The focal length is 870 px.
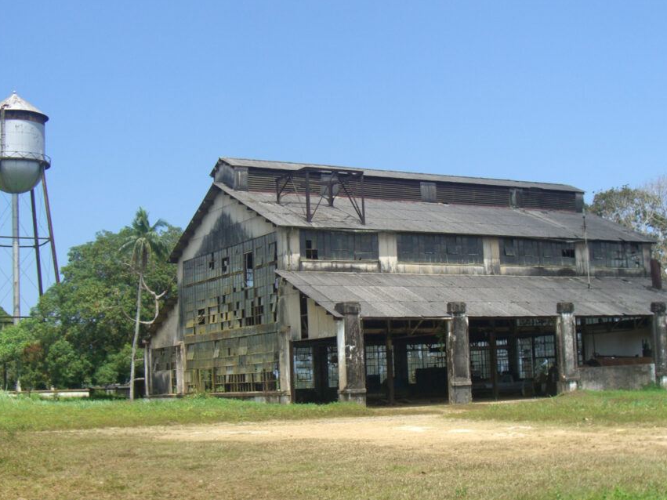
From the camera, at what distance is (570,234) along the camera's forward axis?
4315cm

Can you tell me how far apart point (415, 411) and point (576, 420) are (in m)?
8.01

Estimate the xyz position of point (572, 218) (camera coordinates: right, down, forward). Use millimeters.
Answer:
(13013, -1728, 47299)

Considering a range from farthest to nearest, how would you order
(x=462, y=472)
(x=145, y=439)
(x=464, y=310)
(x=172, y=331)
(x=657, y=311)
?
(x=172, y=331) > (x=657, y=311) > (x=464, y=310) > (x=145, y=439) > (x=462, y=472)

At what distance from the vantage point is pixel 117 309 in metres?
53.1

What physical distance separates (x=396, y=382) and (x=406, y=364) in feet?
5.83

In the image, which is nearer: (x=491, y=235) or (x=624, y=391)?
(x=624, y=391)

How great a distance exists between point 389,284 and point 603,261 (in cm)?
1464

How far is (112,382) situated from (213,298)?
1773 cm

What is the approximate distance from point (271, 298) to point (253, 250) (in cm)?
269

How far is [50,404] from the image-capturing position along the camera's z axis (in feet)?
97.7

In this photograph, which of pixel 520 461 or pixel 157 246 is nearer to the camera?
pixel 520 461

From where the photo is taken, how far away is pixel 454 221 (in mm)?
40942

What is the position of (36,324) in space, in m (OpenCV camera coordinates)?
(-18.65, 4.65, 54.92)

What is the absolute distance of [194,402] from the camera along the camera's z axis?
95.7ft

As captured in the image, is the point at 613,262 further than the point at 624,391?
Yes

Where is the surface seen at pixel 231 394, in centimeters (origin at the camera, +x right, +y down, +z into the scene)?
(-443, 629, 3791)

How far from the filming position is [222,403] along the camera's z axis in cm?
2915

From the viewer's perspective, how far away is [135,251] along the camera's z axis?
52.1m

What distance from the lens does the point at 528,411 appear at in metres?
23.4

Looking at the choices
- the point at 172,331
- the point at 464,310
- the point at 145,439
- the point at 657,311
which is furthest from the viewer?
the point at 172,331

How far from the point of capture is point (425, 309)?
31599 millimetres

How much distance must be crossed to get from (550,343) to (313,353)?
13.1 metres
